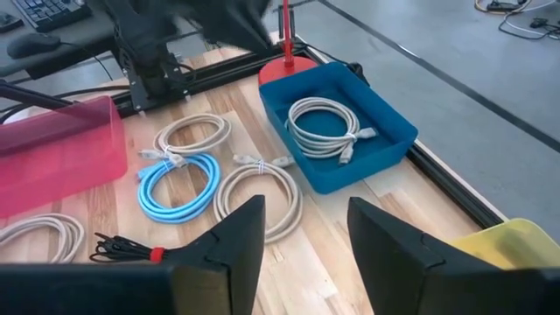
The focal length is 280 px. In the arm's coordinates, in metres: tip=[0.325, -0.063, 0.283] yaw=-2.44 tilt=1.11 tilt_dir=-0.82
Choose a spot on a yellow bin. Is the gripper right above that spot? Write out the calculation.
Yellow bin: pixel (514, 245)
Spot straight below the gripper: below the image
Error right in the image ~ 0.263 m
Error up in the image ~ 0.102 m
Image right, in the arm's axes = (cos(yaw), sin(yaw)) = (cos(-2.44), sin(-2.44)) = (-0.764, -0.645)
Image up, in the arm's axes = (-sin(yaw), cos(yaw)) = (0.645, -0.764)
Move = error right * image right + error up * image up = 0.263 * (-0.764, -0.645) + 0.102 * (0.645, -0.764) = (-0.135, -0.248) m
New position = tip + move = (0.325, -0.063) + (-0.135, -0.248) = (0.190, -0.311) m
Length of the move = sqrt((-0.135)**2 + (-0.248)**2) = 0.282 m
Lined up (within 0.02 m)? 0.282 >= 0.02, so no
